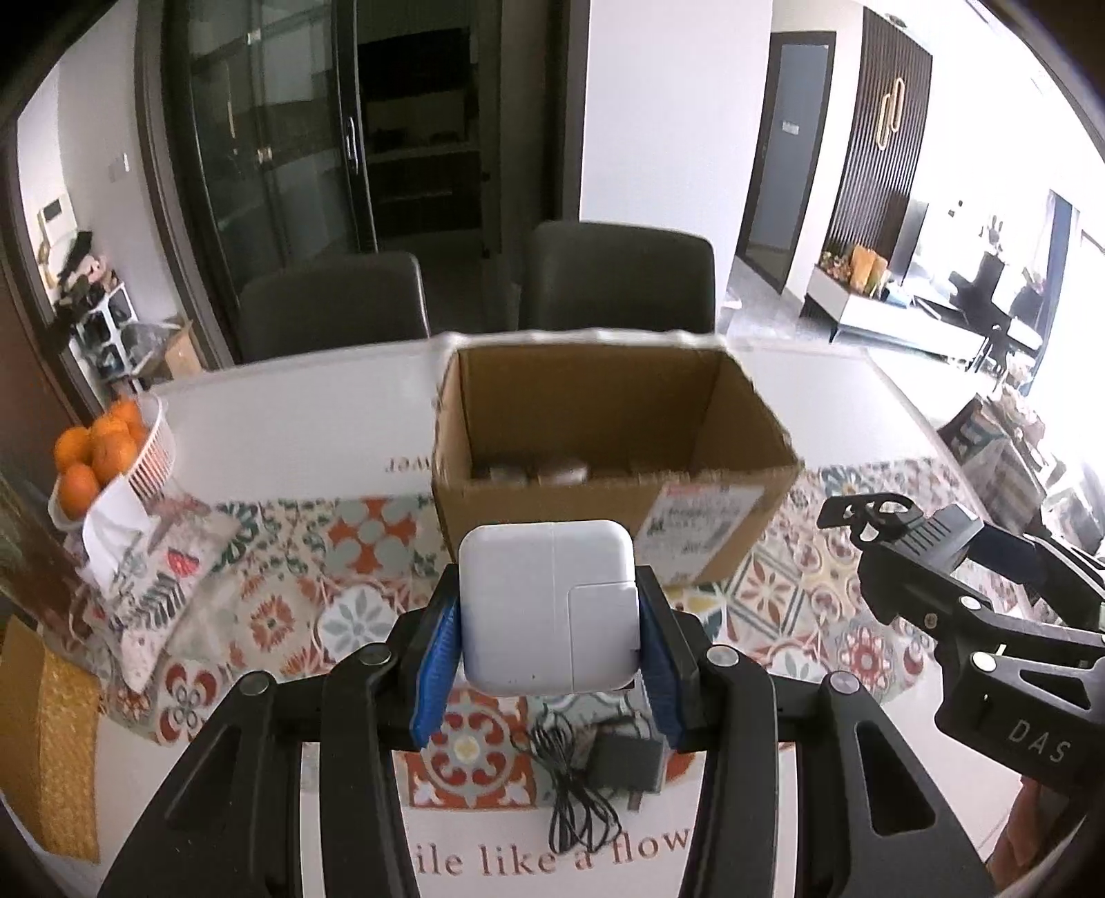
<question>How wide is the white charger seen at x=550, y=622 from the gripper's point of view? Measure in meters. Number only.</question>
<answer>0.042</answer>
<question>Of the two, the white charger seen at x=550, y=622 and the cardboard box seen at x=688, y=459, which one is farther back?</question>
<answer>cardboard box</answer>
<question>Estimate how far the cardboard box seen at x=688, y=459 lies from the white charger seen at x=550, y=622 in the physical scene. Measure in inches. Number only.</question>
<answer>14.5</answer>
